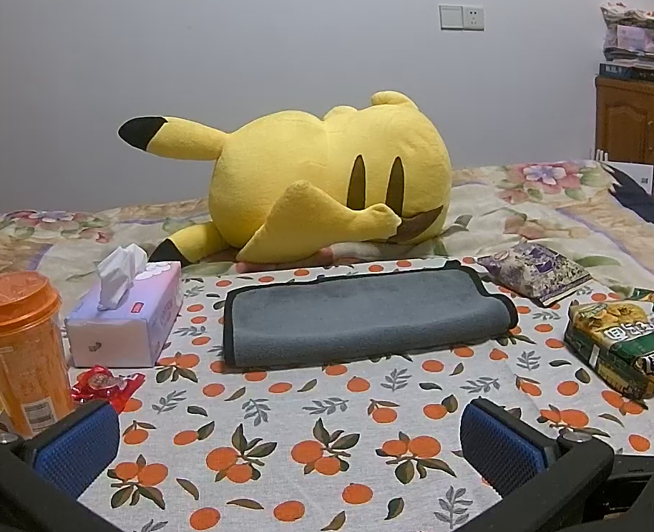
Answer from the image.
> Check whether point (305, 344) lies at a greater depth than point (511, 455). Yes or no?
Yes.
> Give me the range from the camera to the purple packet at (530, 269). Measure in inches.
Approx. 25.0 in.
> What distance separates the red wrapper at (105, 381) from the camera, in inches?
Approx. 17.9 in.
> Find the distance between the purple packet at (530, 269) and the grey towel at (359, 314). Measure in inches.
Approx. 9.1 in.
